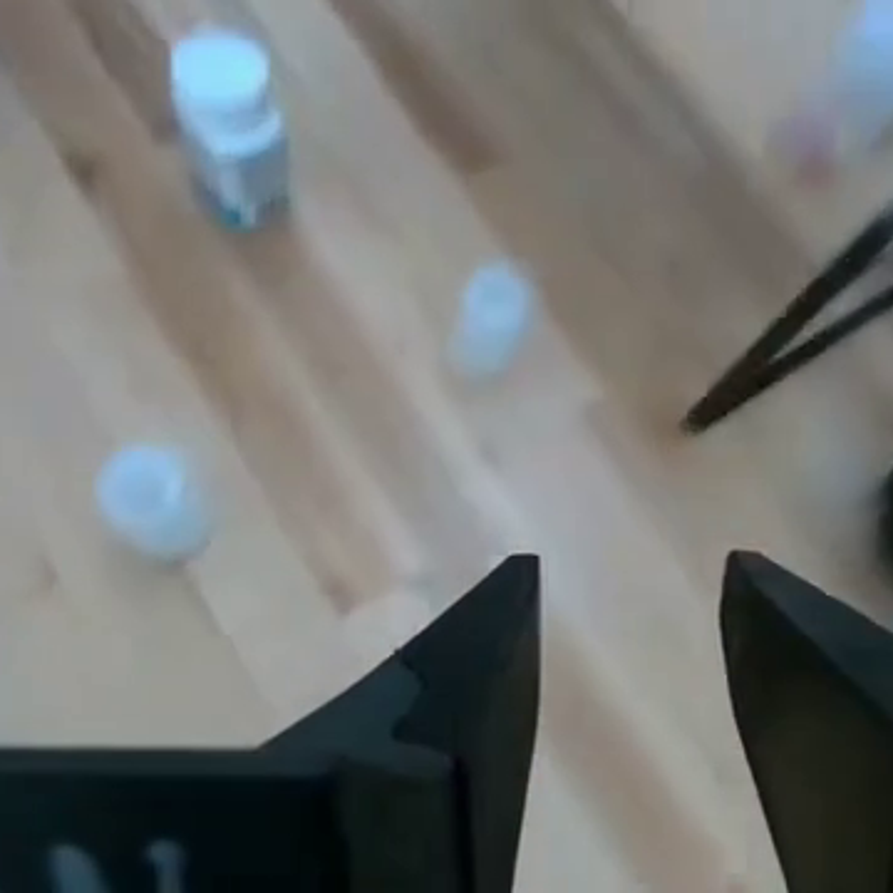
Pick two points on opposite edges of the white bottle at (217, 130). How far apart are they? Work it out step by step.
True size ~ 4.5 cm
Opposite edges: (184, 139), (280, 115)
Size in the image = sqrt((280 - 184)**2 + (139 - 115)**2) = 99 px
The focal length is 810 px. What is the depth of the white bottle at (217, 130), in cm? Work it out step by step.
Distance = focal length * true size / size in the image = 810 * 4.5 / 99 = 36.8 cm
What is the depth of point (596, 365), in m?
0.438
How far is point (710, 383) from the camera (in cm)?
45.1
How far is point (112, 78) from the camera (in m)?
0.428
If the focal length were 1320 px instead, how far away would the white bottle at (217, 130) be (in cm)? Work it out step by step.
Distance = focal length * true size / size in the image = 1320 * 4.5 / 99 = 60.0 cm
